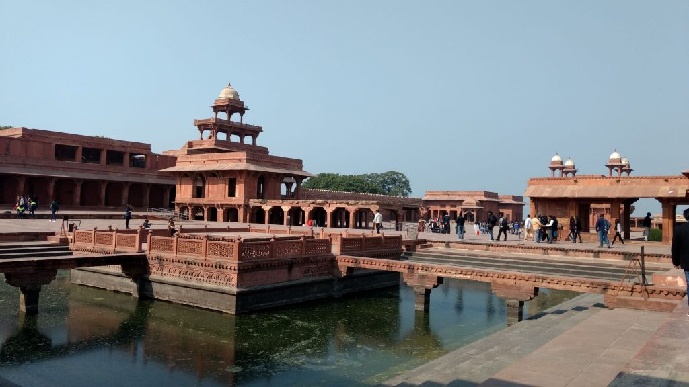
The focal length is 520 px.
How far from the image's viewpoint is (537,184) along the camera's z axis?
87.4 ft

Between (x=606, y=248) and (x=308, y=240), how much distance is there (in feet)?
37.7

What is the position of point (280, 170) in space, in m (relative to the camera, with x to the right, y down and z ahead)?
(-4.38, -1.55, 36.12)

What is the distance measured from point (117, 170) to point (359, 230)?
861 inches

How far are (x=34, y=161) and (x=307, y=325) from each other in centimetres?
3013

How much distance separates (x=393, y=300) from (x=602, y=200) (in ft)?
47.0

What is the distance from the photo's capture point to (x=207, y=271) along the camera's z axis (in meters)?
13.9

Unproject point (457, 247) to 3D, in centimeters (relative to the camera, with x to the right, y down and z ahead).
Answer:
(435, 209, 2025)

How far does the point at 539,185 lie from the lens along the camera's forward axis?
87.0ft

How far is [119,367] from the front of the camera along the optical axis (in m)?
9.56

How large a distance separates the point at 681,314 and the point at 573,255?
10976 millimetres

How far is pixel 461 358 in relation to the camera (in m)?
8.48

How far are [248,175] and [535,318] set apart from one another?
84.8ft

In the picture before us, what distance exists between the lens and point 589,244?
21.3 metres

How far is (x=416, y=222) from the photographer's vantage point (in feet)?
167

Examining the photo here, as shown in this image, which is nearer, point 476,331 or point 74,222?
point 476,331

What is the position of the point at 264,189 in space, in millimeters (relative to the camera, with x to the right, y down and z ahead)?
(-5554, -305, 36531)

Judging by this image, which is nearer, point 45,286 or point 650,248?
point 45,286

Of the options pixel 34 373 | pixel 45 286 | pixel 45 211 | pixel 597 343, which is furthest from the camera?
pixel 45 211

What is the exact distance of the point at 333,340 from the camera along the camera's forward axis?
11.8 metres

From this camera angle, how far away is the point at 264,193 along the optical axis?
3656 cm

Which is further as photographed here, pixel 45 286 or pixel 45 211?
pixel 45 211

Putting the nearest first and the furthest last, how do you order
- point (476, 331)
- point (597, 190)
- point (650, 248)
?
point (476, 331), point (650, 248), point (597, 190)
